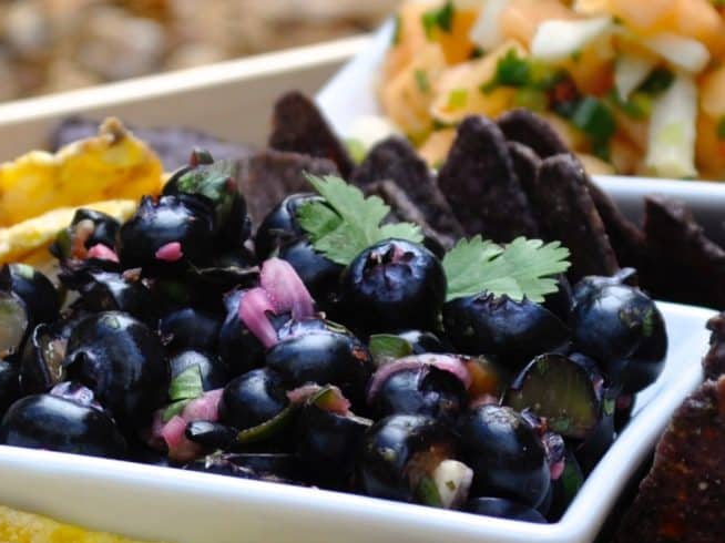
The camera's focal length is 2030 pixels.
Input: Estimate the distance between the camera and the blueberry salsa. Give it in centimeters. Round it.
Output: 27 cm
